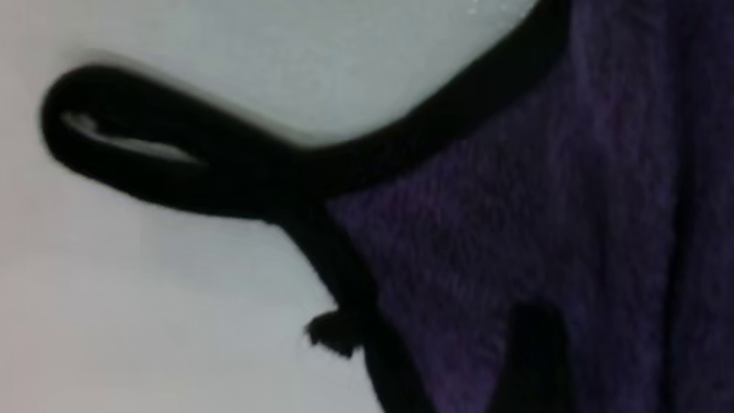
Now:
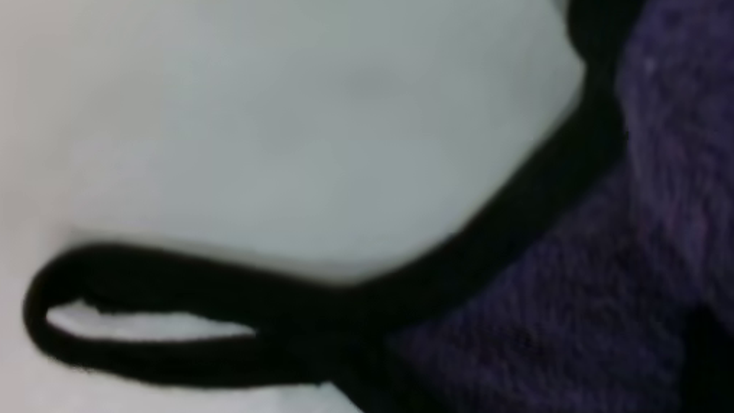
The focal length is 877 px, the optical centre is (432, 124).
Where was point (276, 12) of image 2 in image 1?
out of view
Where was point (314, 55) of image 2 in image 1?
out of view
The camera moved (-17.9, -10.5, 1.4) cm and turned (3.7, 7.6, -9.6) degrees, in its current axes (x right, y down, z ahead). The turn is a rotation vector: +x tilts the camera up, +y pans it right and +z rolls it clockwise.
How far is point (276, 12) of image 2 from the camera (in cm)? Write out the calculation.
Same point in image 1: out of view, so can't triangulate
Depth ≈ 12.4 cm
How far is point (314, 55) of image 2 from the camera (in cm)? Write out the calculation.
Same point in image 1: out of view, so can't triangulate
Depth ≈ 12.5 cm
